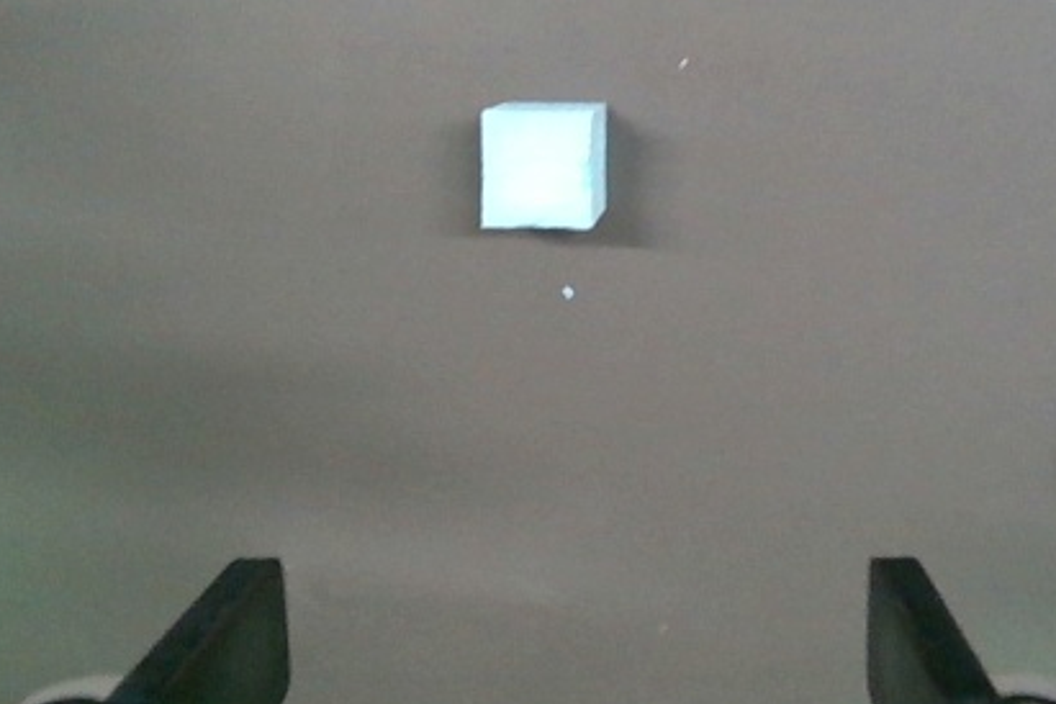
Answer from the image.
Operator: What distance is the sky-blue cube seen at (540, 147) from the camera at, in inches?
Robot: around 20.0 in
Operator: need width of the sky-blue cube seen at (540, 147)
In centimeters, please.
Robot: around 6.4 cm
